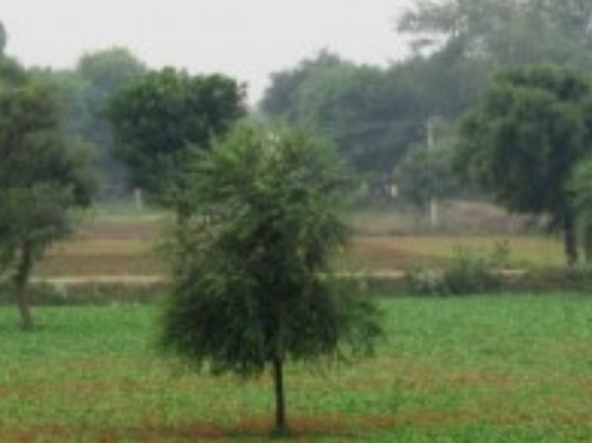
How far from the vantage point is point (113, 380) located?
53082mm

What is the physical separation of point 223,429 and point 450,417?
232 inches

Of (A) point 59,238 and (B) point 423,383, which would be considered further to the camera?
(A) point 59,238

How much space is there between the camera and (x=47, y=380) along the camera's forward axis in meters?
53.0

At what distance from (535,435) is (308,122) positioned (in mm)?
8719

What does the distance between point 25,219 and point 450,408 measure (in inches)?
1041

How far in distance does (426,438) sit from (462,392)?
961 cm

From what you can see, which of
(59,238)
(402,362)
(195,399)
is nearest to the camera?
(195,399)

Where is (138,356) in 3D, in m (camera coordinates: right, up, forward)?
(-5.13, -4.39, 60.06)

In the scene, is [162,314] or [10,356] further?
[10,356]

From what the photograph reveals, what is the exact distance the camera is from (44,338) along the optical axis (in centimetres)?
6693

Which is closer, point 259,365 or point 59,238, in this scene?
point 259,365

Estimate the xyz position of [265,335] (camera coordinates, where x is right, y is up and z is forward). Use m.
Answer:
(-0.67, -2.52, 40.94)

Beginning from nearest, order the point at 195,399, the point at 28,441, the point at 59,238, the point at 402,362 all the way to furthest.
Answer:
the point at 28,441 → the point at 195,399 → the point at 402,362 → the point at 59,238

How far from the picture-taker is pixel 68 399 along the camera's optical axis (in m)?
48.5

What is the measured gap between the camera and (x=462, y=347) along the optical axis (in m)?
63.9

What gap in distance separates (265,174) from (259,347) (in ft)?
13.0

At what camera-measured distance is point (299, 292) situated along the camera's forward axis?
40899 millimetres

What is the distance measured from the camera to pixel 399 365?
57.8 m

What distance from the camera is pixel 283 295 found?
1615 inches

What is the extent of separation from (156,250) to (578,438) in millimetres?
10174

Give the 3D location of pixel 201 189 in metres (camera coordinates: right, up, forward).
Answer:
(-2.14, 0.72, 42.08)

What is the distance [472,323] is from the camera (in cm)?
7458
